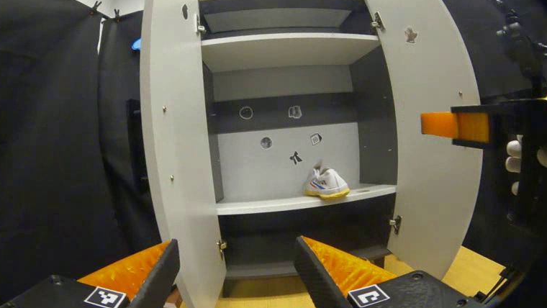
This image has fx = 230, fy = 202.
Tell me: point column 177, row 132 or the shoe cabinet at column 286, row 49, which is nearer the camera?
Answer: point column 177, row 132
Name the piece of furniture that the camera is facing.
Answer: An open cabinet with shelves
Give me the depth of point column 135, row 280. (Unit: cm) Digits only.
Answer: 8.4
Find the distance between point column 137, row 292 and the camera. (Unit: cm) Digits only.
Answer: 7.3
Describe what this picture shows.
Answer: A white shoe with a yellowish sole sits on a shelf in an open cabinet, with black curtains to the left and orange-tipped gripper fingers at the bottom.
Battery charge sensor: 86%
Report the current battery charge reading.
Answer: The battery charge is 86%.
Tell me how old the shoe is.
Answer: I can't tell the shoe's age from the photo.
